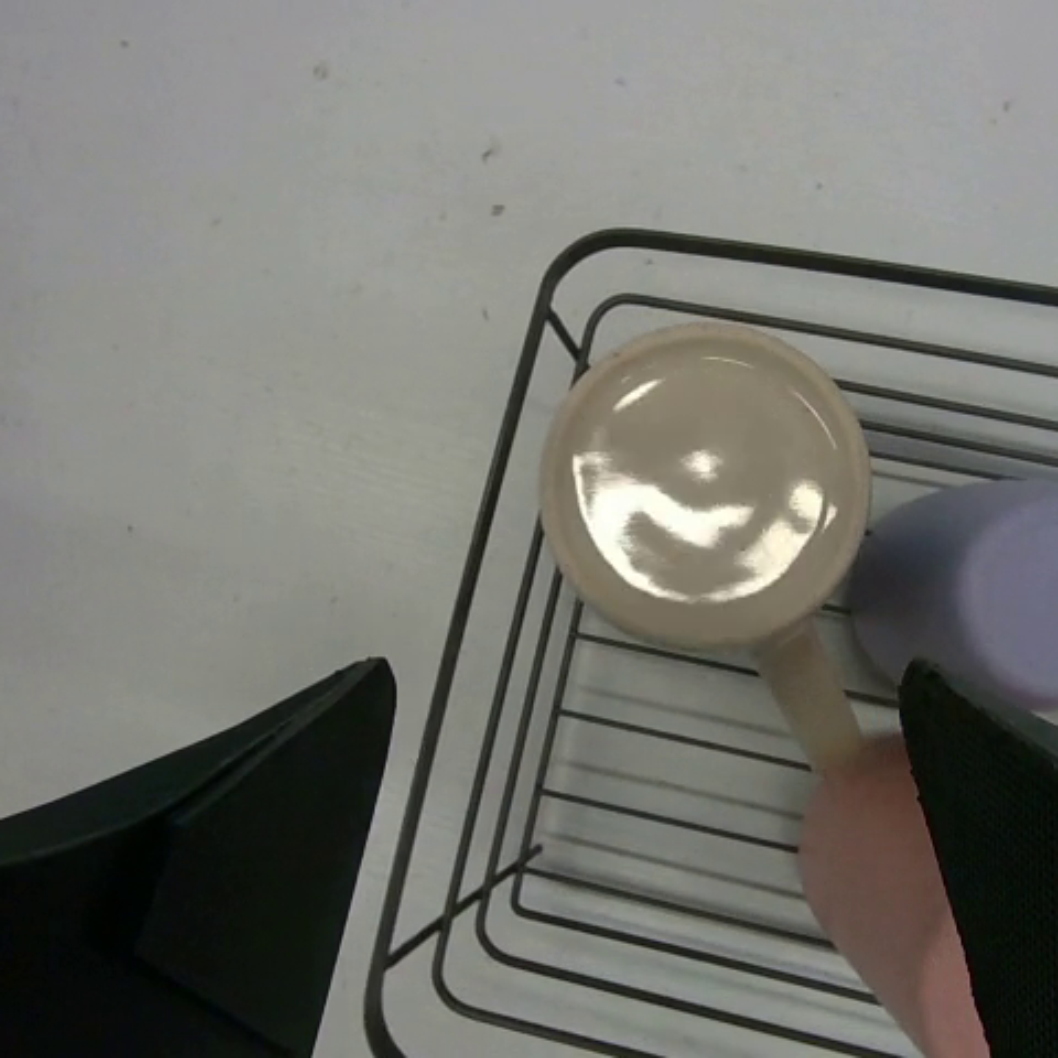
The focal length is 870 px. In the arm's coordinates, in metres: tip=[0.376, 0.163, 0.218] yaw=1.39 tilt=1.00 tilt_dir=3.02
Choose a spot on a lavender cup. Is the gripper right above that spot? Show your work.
Lavender cup: pixel (1008, 591)
Going straight down, the gripper lands at: (659, 647)
Gap right in the image ≈ 0.083 m
Gap up in the image ≈ 0.014 m
Image right, in the arm's axes = (cos(yaw), sin(yaw)) = (cos(1.39), sin(1.39)) = (0.180, 0.984)
Image up, in the arm's axes = (-sin(yaw), cos(yaw)) = (-0.984, 0.180)
Move = gap right × image right + gap up × image up = 0.083 × (0.180, 0.984) + 0.014 × (-0.984, 0.180) = (0.001, 0.084) m
Target = tip + move = (0.376, 0.163) + (0.001, 0.084) = (0.377, 0.247) m
Distance to move = √(0.001² + 0.084²) = 0.084 m
Lined up (within 0.02 m)? 0.084 ≥ 0.02, so no
